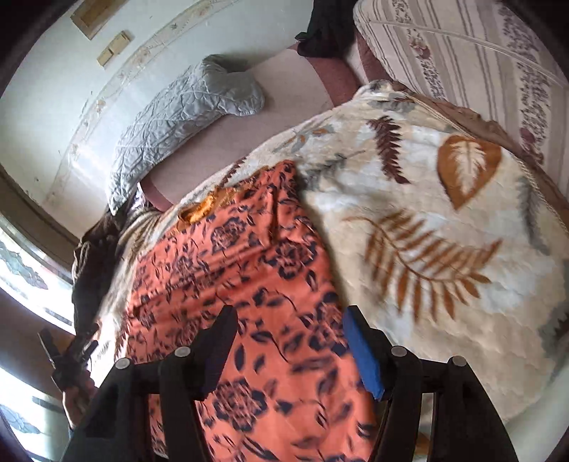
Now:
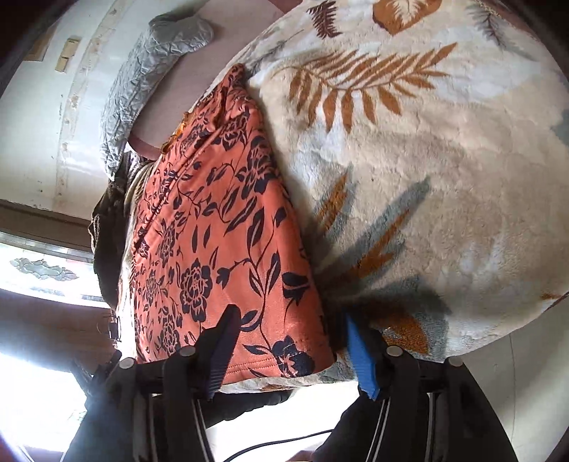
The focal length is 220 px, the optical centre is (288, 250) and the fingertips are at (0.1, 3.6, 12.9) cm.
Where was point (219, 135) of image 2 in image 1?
[275, 257]
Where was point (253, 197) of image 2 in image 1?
[329, 356]
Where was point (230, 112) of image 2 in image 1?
[289, 233]
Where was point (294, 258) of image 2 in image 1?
[370, 415]
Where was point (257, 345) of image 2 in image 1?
[311, 459]
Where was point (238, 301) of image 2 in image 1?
[301, 430]
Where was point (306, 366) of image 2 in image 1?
out of view
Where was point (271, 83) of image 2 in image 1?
[343, 227]
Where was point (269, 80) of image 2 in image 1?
[341, 221]
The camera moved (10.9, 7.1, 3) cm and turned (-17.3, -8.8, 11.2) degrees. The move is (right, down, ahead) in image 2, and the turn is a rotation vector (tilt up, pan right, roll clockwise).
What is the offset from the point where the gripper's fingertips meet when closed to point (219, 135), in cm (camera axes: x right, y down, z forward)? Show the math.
Same point in image 1: (275, 257)
Lens distortion: too large to triangulate
Depth by eye ≈ 25.0 cm
Right of the camera ≈ -9.0 cm
Down from the camera ≈ -15.0 cm
From the fingertips = (right, down, depth) − fingertips = (-9.0, -15.0, 25.0) − (0.1, 3.6, 12.9) = (-9.1, -18.6, 12.1) cm
Is that point where the fingertips would close? no
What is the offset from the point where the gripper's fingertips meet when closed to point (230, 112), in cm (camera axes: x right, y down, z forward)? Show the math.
Same point in image 1: (289, 233)
Lens distortion: too large to triangulate
Depth by eye ≈ 24.0 cm
Right of the camera ≈ -7.6 cm
Down from the camera ≈ -18.1 cm
From the fingertips = (right, down, depth) − fingertips = (-7.6, -18.1, 24.0) − (0.1, 3.6, 12.9) = (-7.7, -21.7, 11.1) cm
Is that point where the fingertips would close? no
